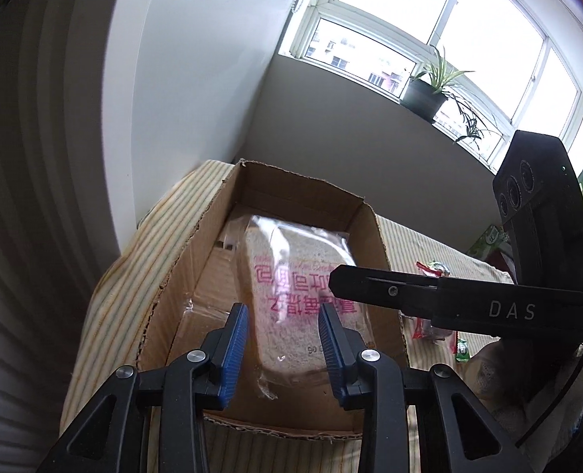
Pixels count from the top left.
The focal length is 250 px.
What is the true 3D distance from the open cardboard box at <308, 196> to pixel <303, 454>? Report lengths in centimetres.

27.3cm.

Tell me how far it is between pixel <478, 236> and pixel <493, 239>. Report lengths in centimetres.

9.1cm.

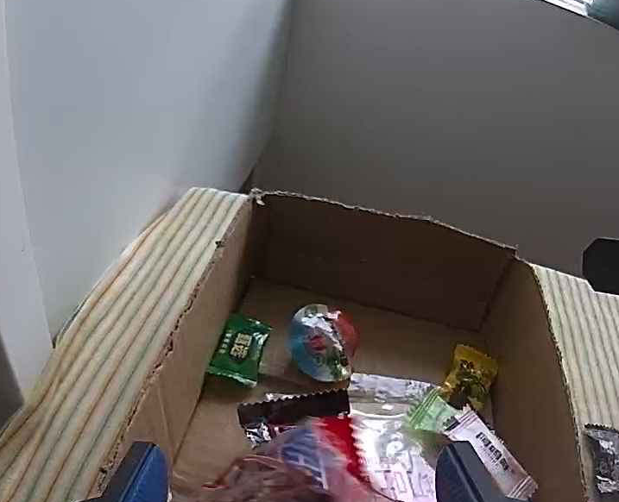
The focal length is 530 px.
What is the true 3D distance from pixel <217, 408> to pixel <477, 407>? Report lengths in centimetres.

13.6cm.

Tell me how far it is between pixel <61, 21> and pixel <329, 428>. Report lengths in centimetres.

19.3cm.

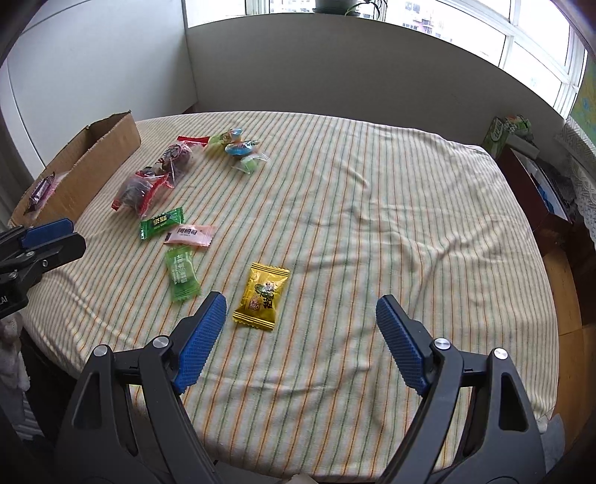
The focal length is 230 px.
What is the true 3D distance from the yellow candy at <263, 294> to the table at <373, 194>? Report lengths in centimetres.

14.8cm.

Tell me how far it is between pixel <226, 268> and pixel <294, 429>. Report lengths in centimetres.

12.7cm.

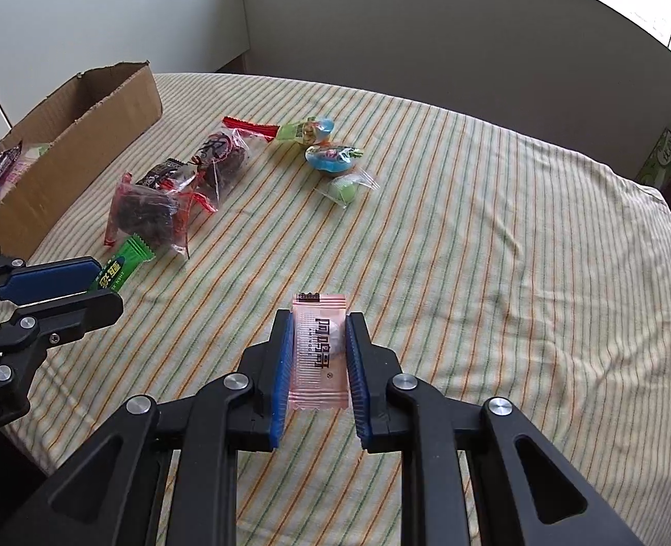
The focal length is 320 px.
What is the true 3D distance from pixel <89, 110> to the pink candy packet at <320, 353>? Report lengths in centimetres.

26.5cm.

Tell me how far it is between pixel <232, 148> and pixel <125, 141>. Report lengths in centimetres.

14.4cm.

